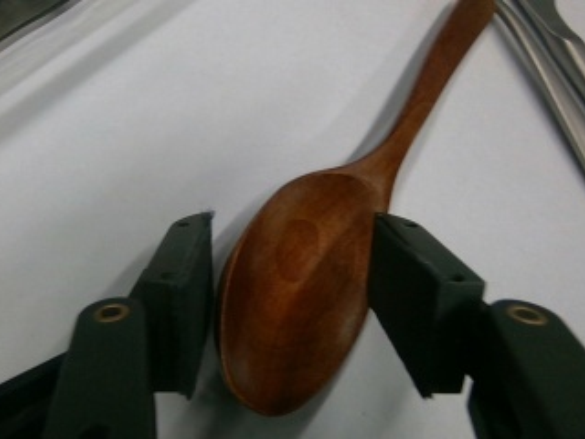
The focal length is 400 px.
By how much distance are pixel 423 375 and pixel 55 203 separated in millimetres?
106

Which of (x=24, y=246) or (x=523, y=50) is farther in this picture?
(x=523, y=50)

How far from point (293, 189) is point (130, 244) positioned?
0.05 metres

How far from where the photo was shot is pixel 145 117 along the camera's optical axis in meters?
0.13

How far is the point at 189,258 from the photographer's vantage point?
0.08 meters

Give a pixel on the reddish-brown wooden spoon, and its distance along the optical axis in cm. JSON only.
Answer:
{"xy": [300, 282], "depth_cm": 9.3}

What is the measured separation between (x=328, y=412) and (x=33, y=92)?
0.13m

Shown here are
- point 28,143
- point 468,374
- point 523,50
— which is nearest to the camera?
point 468,374

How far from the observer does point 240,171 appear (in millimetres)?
127

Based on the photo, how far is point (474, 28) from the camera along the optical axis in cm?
16.8

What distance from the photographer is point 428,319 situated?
0.239ft

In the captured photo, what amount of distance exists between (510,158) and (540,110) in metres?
0.03

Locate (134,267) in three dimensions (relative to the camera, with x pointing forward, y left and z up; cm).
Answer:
(10.8, 4.5, -1.4)

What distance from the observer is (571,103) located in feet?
0.52

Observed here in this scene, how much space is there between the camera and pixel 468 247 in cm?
13.0

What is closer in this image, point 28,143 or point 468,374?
point 468,374

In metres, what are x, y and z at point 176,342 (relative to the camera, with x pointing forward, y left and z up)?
(0.068, 0.020, -0.022)

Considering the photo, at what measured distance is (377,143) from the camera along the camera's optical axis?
0.461ft
